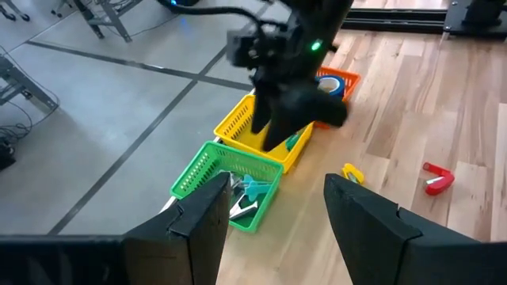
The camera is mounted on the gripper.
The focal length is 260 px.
In image coordinates, the gripper lies on the following side of the orange basket @ 351,77: left.
In this photo, the way the orange basket @ 351,77 must go, left or right, to reach the green basket @ 217,157 is left.
In image terms, the vertical direction the orange basket @ 351,77 must move to reach the green basket @ 217,157 is down.
